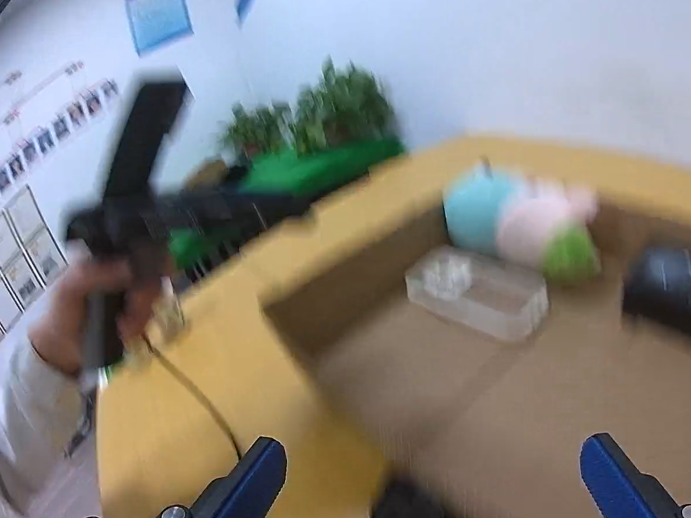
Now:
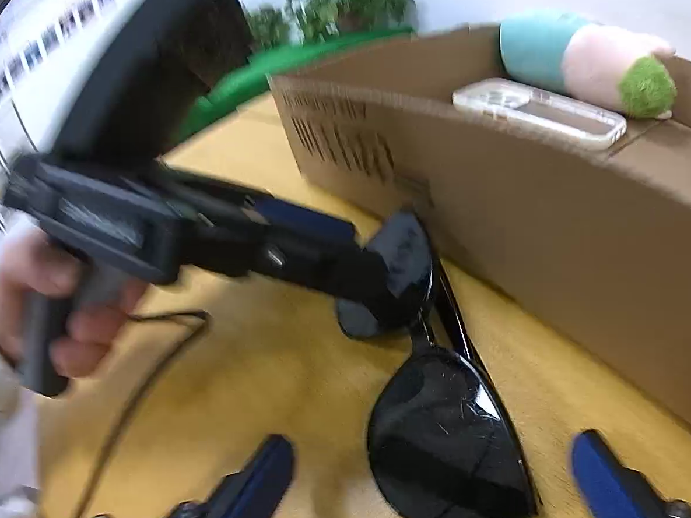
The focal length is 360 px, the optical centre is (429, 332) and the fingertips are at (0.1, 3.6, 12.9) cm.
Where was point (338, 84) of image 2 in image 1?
[306, 287]
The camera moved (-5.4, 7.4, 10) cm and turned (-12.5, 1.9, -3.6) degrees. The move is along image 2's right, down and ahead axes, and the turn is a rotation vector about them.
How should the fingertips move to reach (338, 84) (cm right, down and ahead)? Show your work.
In image 1: (306, 287)
Lens distortion: too large to triangulate
Estimated depth ≈ 22.1 cm
Right of the camera ≈ -7.0 cm
Down from the camera ≈ -19.0 cm
Offset = (right, down, depth) - fingertips = (-7.0, -19.0, 22.1) - (0.1, 3.6, 12.9) = (-7.1, -22.6, 9.2) cm
Is that point where the fingertips would close? no
